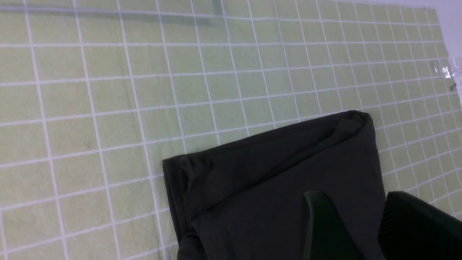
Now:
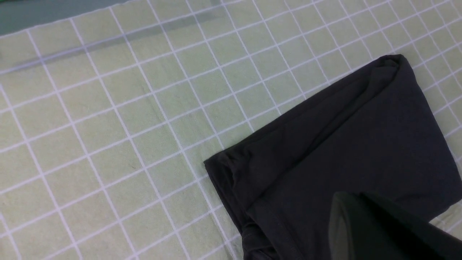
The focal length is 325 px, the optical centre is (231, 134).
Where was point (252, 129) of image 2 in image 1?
[218, 142]
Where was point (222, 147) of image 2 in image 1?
[185, 151]
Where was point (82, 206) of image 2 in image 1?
[21, 171]
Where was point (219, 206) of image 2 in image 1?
[165, 209]
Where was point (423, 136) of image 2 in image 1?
[368, 193]
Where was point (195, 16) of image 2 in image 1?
[194, 18]
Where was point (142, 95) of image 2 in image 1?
[119, 76]
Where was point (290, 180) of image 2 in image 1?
[242, 201]
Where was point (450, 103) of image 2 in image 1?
[397, 169]
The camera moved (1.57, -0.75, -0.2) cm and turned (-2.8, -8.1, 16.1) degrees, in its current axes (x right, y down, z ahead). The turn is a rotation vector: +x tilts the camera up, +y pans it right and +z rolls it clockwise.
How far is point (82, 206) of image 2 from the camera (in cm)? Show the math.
In image 1: (21, 171)
Lens distortion: small
Without the rotation = (21, 171) rotated by (2.8, 8.1, -16.1) degrees = (96, 199)
Parallax in x = 96 - 82 = 14 px
Pixels from centre = 96 - 231 = -135 px
Depth = (focal length × move right - pixels from centre × move ahead) / parallax = (325 × 1.57 - (-135) × (-0.2)) / 14 = (510.25 - 27) / 14 = 483.25 / 14 = 34.5 cm
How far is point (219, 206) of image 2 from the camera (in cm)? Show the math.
In image 1: (165, 209)
Lens distortion: small
Without the rotation = (165, 209) rotated by (2.8, 8.1, -16.1) degrees = (232, 200)
Parallax in x = 232 - 219 = 13 px
Pixels from centre = 232 - 231 = 1 px
Depth = (focal length × move right - pixels from centre × move ahead) / parallax = (325 × 1.57 - 1 × (-0.2)) / 13 = (510.25 - (-0.2)) / 13 = 510.45 / 13 = 39.3 cm
